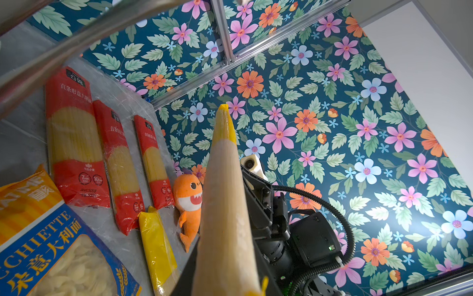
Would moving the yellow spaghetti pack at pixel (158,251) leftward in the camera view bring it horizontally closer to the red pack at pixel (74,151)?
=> Yes.
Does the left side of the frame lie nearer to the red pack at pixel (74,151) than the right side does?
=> Yes.
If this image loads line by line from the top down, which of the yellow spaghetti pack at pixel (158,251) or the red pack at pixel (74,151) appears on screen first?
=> The red pack.
